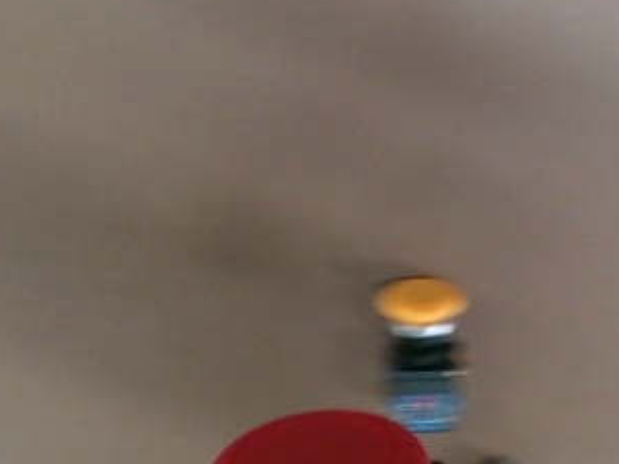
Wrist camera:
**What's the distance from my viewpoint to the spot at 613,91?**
37.3 centimetres.

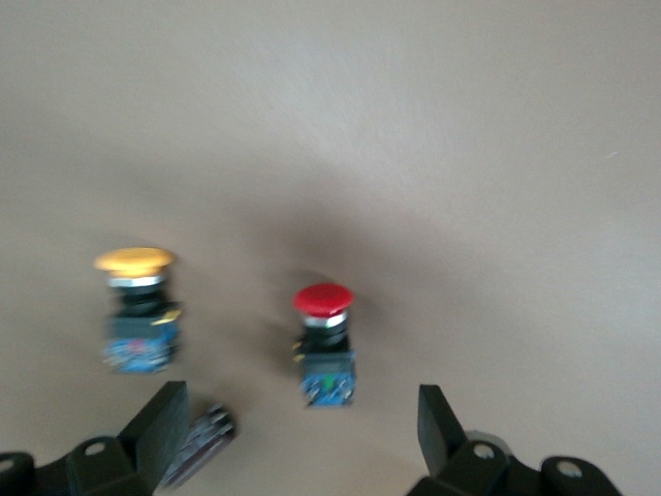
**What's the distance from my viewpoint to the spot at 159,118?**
25.8 centimetres.

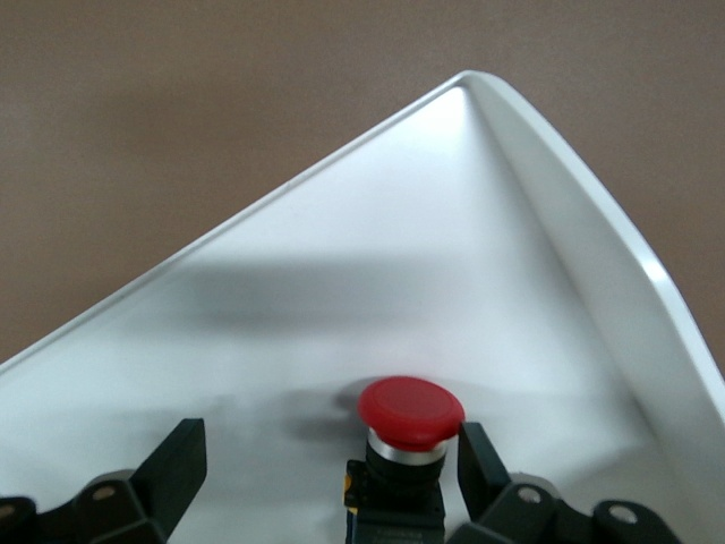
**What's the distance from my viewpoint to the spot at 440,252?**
17.1 centimetres.

